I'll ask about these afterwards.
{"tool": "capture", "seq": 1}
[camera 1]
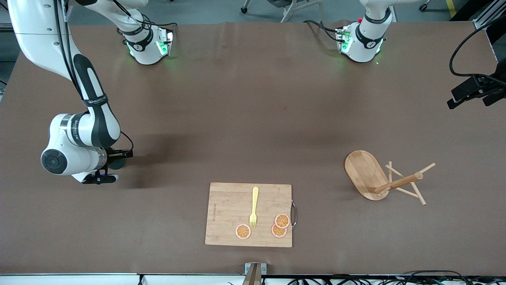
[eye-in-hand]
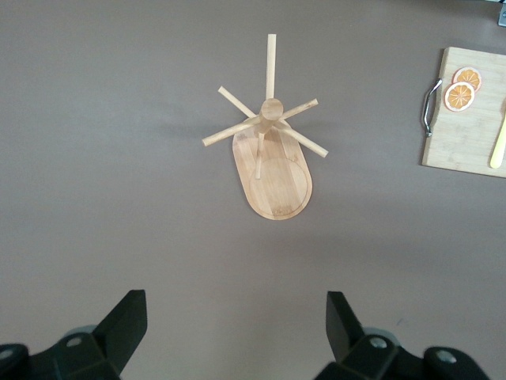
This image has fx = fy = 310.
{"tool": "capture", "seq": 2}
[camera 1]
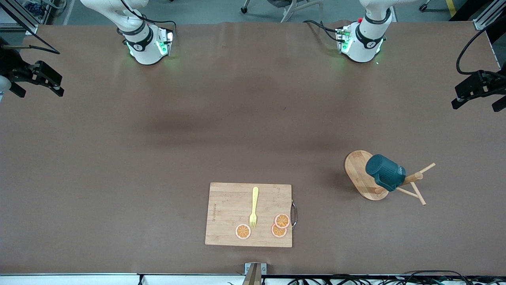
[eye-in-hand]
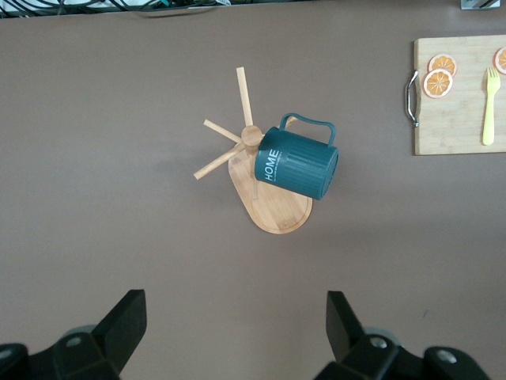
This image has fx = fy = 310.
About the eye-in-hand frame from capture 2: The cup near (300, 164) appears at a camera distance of 395 mm.
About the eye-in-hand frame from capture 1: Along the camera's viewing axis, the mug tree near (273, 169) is 623 mm out.
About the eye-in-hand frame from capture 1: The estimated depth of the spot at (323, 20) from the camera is 605 mm.
